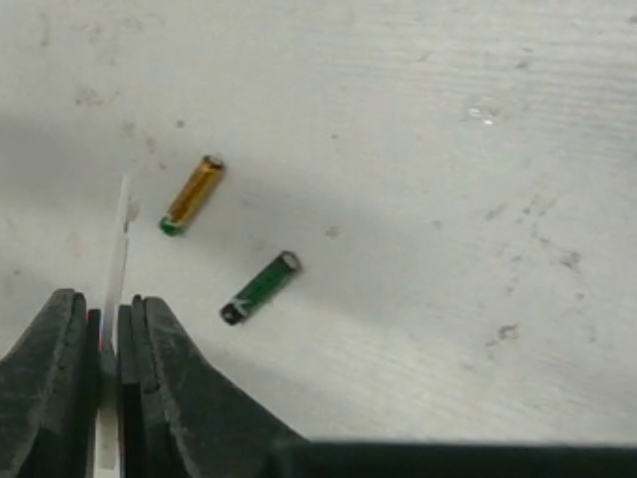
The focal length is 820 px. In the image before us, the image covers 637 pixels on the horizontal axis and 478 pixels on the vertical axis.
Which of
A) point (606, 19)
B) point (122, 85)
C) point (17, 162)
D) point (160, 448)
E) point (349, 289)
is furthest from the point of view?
point (17, 162)

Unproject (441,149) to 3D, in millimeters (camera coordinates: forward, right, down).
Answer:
(326, 44, -34)

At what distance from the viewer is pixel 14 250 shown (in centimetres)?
44.7

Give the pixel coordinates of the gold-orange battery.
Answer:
(192, 195)

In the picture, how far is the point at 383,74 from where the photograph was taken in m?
0.337

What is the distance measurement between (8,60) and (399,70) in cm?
24.0

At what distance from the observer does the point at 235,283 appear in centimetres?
37.3

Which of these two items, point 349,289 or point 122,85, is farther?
point 122,85

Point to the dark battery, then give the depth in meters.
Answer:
(259, 289), 0.358 meters

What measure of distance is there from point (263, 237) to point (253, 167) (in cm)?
3.1

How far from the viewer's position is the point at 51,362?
0.335 ft

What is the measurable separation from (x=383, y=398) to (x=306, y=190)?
90mm

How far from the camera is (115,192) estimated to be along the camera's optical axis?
40.7cm

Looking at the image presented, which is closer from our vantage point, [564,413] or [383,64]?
[564,413]

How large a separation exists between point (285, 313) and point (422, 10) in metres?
0.136

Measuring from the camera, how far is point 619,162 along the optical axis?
0.298 metres

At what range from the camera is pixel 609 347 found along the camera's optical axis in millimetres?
301

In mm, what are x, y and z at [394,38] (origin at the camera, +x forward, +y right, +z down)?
(334, 28, -79)

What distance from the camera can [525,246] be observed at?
313 millimetres

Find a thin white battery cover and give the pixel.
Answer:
[118, 250]
